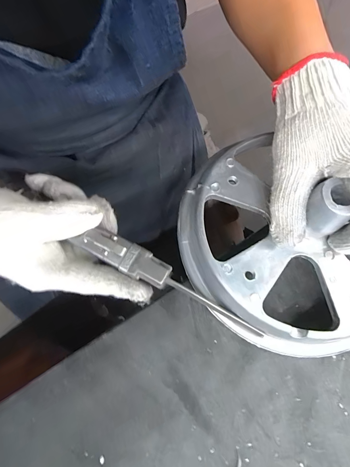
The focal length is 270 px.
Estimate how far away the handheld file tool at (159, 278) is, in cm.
22.5
